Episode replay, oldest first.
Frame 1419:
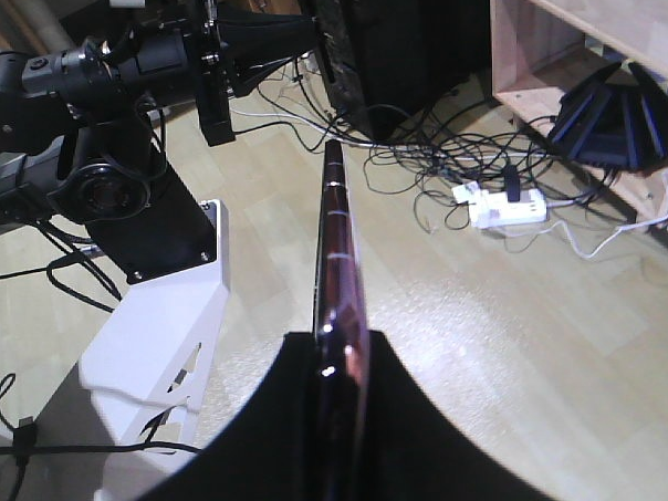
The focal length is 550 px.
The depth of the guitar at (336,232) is 0.14 m.
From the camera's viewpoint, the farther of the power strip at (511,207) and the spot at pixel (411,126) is the spot at pixel (411,126).
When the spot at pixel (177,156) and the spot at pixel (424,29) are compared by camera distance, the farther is the spot at pixel (177,156).
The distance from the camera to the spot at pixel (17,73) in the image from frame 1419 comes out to 0.38 m.
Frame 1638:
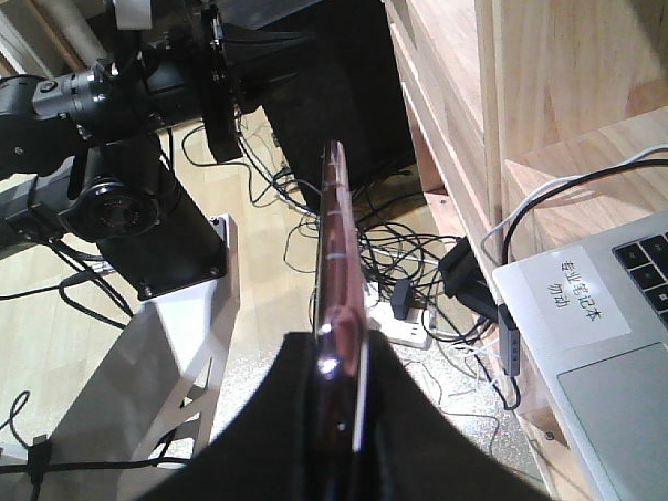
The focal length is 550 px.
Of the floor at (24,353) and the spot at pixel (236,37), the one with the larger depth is the floor at (24,353).
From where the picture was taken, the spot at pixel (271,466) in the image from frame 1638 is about 0.07 m away.
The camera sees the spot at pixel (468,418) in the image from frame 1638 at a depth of 1.14 m.
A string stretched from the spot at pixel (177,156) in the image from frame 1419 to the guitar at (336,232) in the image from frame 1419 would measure 1.82 m.
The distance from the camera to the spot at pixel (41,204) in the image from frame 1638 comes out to 0.46 m.
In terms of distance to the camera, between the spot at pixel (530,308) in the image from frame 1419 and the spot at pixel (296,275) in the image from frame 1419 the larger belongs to the spot at pixel (296,275) in the image from frame 1419.
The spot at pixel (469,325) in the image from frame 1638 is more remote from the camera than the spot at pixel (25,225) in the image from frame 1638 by 0.78 m.
